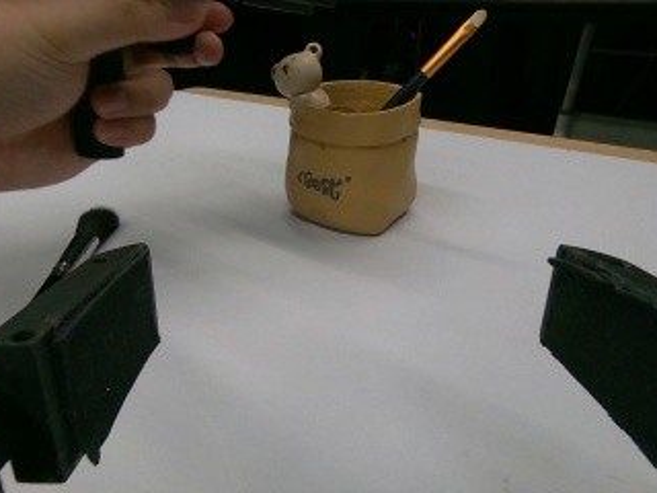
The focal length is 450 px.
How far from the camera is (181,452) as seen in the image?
0.157m

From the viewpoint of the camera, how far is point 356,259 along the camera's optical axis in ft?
0.851

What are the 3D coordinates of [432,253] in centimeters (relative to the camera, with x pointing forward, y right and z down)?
(26.3, 6.0, 0.4)

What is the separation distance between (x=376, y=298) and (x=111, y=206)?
0.720 ft

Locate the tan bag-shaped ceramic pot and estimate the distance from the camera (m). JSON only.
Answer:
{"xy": [352, 155], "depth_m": 0.252}

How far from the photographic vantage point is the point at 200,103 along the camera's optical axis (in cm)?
57.2

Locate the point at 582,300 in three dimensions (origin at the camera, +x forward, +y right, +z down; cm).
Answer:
(8.9, 5.0, 1.1)

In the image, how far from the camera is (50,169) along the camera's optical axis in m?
0.217

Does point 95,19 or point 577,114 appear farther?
point 577,114

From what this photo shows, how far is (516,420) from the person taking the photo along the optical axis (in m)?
0.167

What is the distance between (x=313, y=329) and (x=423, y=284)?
6.7cm

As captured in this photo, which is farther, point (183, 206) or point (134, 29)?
point (183, 206)

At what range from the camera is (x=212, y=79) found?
4.957 ft

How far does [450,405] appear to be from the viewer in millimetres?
172

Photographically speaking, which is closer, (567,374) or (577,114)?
(567,374)

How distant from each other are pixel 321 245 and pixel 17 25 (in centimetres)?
17.9

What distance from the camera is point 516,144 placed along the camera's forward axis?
1.358 ft

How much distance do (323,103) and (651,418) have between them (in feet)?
0.727
